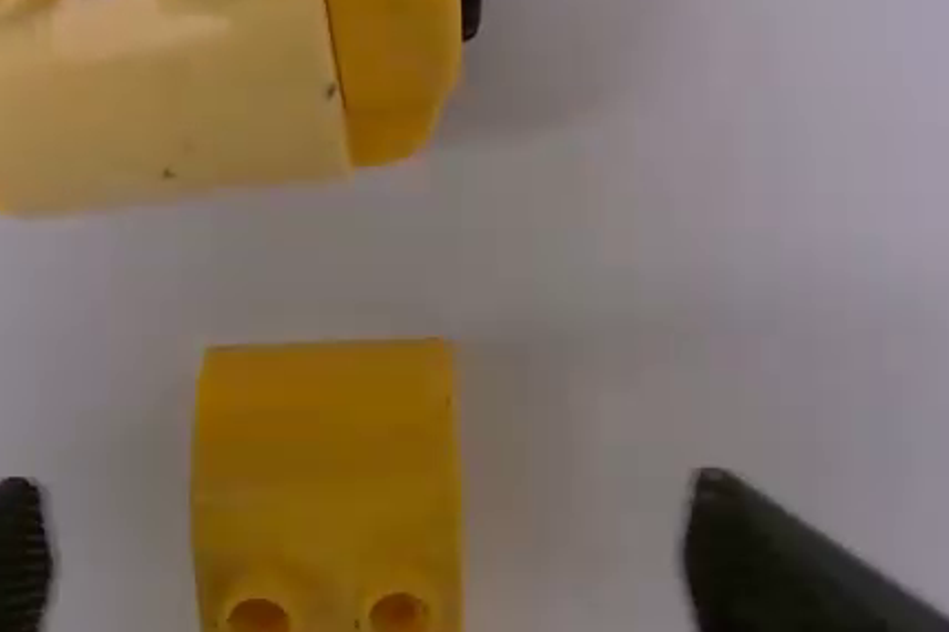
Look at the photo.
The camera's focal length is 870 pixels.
| left/right shift for the car (mm) | left: 18 |
| the small yellow block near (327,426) fingertip range (mm) | 11 |
| vertical aim offset for the car, gripper frame (mm) | up: 52 |
